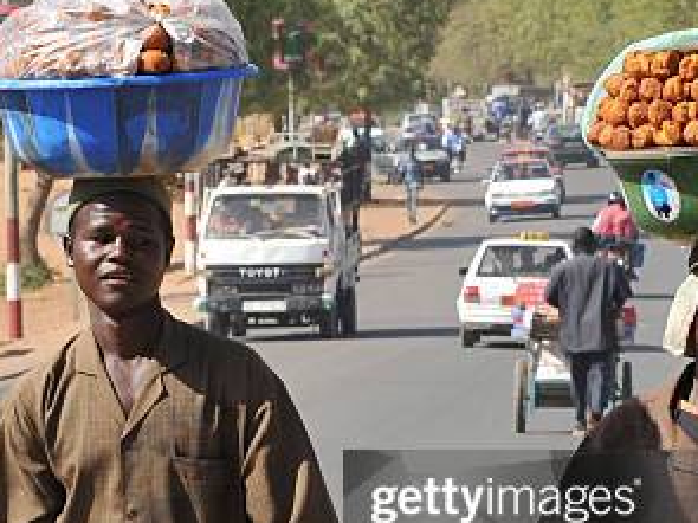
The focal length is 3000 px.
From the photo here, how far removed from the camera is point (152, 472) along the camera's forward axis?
5.39m

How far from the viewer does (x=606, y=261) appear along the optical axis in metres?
22.2

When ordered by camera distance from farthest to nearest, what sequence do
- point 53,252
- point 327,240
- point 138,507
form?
point 53,252, point 327,240, point 138,507

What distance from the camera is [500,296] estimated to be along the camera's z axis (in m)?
35.7

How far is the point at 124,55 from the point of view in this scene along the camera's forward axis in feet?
19.2

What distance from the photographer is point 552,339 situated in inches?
951

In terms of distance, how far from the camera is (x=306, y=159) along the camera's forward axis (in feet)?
216

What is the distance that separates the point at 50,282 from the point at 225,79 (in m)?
54.1

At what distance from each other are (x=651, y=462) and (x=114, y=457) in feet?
3.38

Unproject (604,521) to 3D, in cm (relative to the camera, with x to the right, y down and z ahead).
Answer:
(48, 49, 571)

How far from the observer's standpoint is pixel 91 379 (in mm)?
5469

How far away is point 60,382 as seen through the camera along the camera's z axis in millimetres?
5501

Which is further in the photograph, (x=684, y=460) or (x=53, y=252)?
(x=53, y=252)

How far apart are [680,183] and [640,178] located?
0.37ft

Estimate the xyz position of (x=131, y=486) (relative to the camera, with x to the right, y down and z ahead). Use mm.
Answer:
(-392, 405, 5389)

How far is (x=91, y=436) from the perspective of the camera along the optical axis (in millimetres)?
5423

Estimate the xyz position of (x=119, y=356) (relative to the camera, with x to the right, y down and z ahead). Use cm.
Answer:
(-42, 17, 553)

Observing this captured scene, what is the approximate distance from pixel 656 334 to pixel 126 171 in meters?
33.4

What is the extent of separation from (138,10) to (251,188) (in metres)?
33.1

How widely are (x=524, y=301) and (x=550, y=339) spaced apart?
1089cm

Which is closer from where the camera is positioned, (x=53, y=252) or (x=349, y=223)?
(x=349, y=223)

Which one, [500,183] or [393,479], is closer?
[393,479]

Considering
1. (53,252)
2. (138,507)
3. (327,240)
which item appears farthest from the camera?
(53,252)
